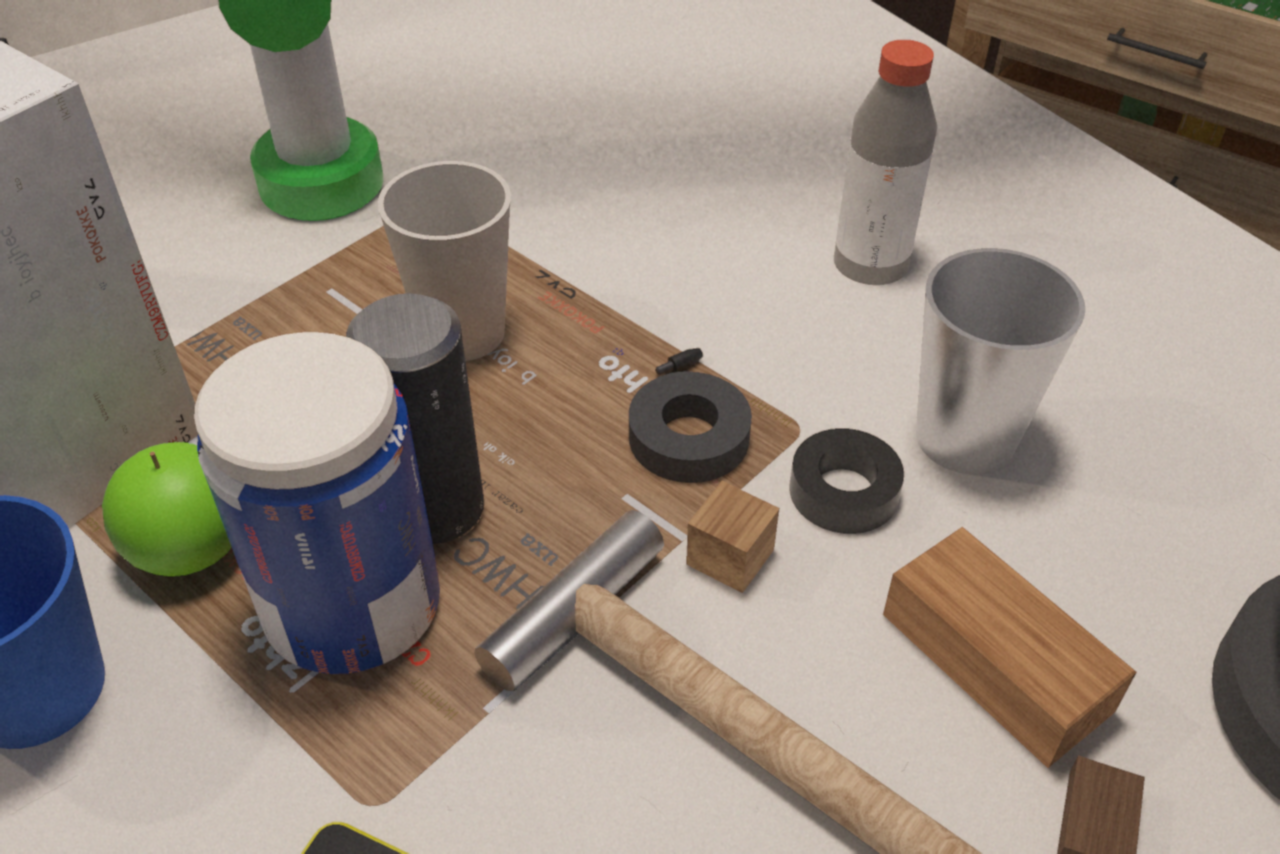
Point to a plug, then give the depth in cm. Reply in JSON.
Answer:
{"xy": [680, 361], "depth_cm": 73.8}

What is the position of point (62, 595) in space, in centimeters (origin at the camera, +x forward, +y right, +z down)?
(52.4, -24.5, 7.1)

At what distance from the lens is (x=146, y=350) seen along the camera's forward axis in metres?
0.65

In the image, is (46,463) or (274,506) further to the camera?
(46,463)

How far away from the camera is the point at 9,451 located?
0.61 metres

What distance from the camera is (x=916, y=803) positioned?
553 millimetres

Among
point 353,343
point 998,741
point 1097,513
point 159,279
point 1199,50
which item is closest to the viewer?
point 353,343

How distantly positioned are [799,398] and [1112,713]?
0.25m

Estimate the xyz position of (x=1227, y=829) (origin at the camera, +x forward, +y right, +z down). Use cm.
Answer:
(54.4, 25.9, 17.7)

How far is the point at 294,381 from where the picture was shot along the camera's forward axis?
0.52 m

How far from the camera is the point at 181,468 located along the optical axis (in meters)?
0.61

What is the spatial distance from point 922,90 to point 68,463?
51.2 cm

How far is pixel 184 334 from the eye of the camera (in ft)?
2.52

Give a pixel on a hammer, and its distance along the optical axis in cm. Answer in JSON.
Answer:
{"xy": [700, 689], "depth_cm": 56.5}

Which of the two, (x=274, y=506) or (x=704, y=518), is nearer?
(x=274, y=506)

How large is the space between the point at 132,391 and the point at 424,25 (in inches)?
19.83

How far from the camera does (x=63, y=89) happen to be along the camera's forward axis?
21.39 inches

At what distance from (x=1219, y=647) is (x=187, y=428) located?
0.56 meters

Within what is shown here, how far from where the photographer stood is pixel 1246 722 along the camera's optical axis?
555 millimetres
